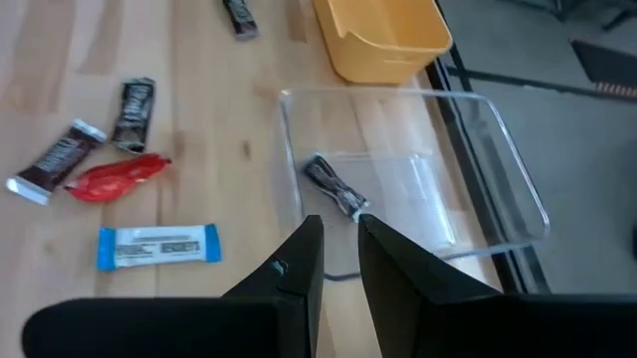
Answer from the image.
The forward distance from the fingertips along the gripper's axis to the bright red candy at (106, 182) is 15.6 centimetres.
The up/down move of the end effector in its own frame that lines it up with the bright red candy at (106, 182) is 4.3 centimetres down.
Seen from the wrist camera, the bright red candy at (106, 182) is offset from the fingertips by 18.9 centimetres left.
